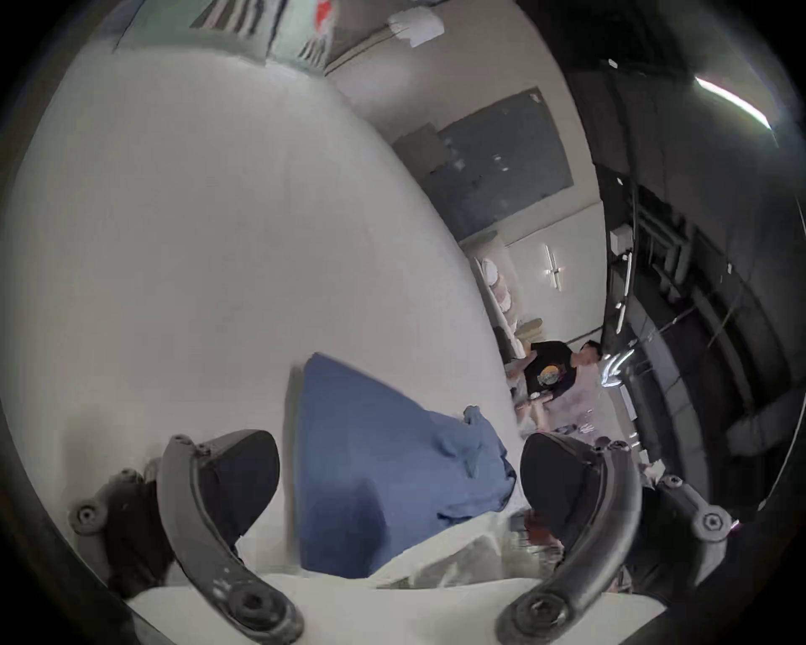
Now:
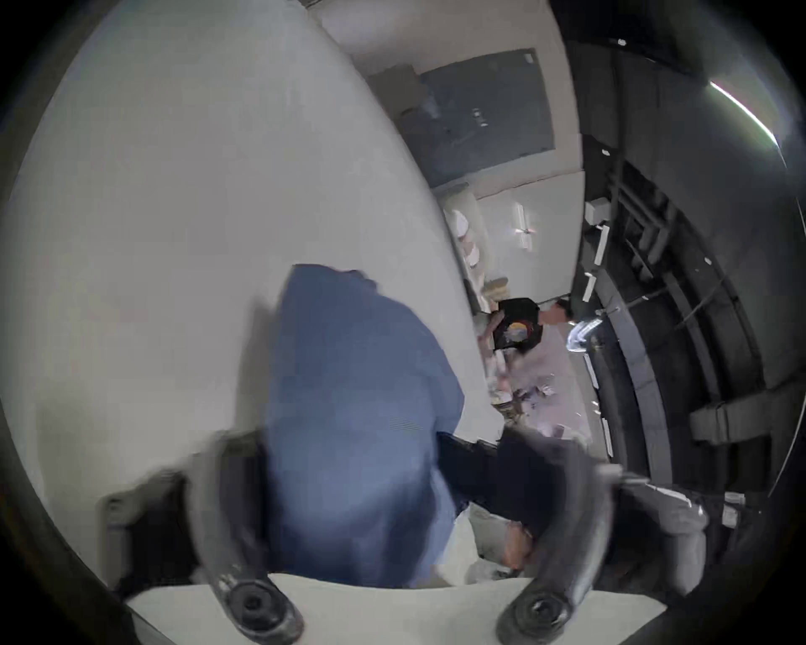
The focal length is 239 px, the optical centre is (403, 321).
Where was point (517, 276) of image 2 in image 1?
[551, 318]
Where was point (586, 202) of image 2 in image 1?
[609, 232]
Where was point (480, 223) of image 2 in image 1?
[511, 268]
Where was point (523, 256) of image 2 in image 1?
[555, 296]
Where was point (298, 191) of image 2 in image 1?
[390, 327]
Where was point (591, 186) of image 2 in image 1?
[611, 215]
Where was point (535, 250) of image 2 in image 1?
[566, 288]
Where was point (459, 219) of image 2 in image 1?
[489, 267]
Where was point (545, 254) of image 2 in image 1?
[575, 291]
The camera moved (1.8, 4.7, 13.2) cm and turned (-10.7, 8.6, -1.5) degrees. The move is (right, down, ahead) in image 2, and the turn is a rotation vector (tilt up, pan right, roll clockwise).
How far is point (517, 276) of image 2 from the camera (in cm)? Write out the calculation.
Same point in image 1: (551, 318)
Lens distortion: too large to triangulate
Depth by eye ≈ 452.3 cm
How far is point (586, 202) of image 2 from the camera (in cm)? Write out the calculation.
Same point in image 1: (609, 232)
Lens distortion: too large to triangulate
Depth by eye ≈ 292.4 cm
